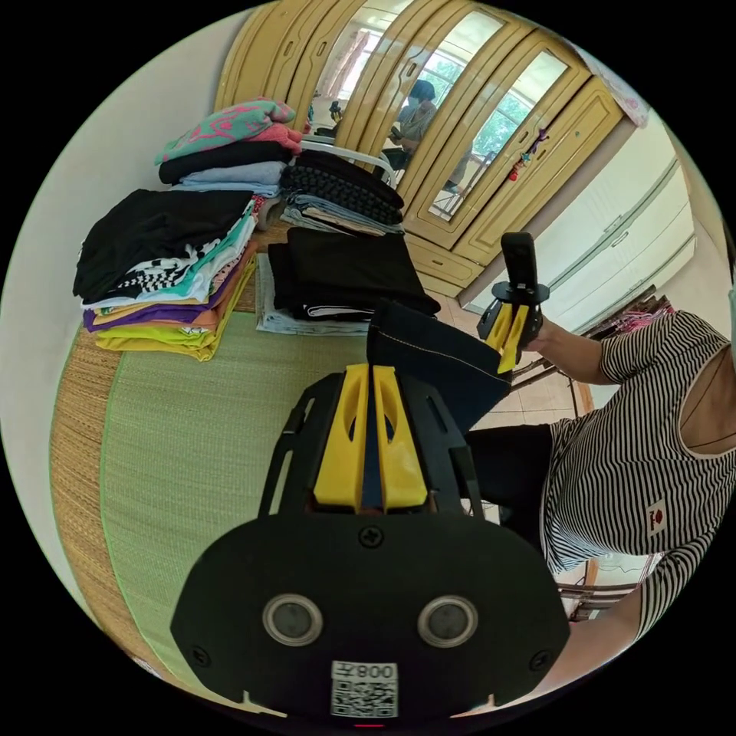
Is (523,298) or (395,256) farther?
(395,256)

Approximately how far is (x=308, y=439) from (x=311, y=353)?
0.40m

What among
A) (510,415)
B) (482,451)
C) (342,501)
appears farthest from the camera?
(510,415)

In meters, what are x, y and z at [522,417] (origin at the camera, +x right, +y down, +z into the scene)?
(1.273, 0.362, 1.504)

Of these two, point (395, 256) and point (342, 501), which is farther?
point (395, 256)

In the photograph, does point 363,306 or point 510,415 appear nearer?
point 363,306

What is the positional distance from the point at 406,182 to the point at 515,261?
99.5 centimetres

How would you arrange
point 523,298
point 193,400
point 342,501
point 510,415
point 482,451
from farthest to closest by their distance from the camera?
point 510,415 → point 482,451 → point 193,400 → point 523,298 → point 342,501

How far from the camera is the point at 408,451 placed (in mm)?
76

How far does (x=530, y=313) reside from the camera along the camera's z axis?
0.773 ft

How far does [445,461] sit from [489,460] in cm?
52.6

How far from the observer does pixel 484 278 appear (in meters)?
1.50

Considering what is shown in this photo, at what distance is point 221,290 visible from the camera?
33.6 cm

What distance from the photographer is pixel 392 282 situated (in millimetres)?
474

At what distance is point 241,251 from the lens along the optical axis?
0.37 meters

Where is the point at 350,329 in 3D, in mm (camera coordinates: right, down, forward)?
(-44, -105, 497)

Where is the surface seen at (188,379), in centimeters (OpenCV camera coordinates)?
(-36.5, 1.2, 34.2)

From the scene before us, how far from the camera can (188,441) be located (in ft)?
0.99

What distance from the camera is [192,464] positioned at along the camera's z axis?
291 mm

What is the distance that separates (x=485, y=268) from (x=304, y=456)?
1902 millimetres

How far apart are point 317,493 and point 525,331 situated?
29.0 cm

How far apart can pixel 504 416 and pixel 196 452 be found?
1.75 metres

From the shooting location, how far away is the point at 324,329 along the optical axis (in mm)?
474
